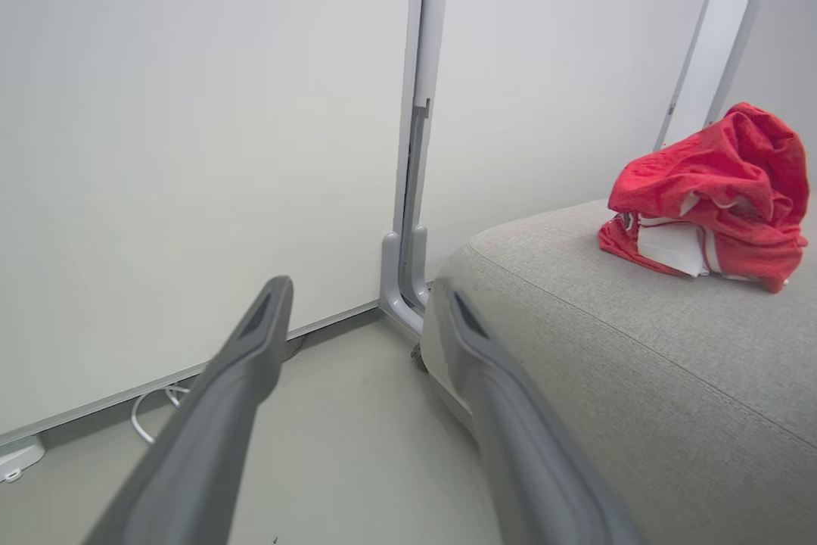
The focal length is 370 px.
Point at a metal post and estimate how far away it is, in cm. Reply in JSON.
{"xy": [413, 151], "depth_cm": 73.3}
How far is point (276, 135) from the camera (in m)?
0.563
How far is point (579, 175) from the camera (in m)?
1.102
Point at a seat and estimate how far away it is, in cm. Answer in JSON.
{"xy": [647, 364], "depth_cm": 32.9}
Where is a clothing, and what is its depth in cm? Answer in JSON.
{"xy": [716, 197], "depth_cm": 33.7}
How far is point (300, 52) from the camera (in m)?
0.532
